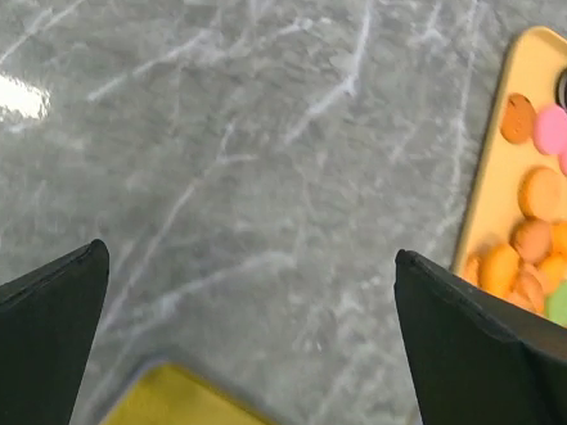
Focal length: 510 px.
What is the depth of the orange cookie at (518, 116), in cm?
42.5
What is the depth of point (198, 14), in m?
0.303
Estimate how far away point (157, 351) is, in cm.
31.2
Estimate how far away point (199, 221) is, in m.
0.316
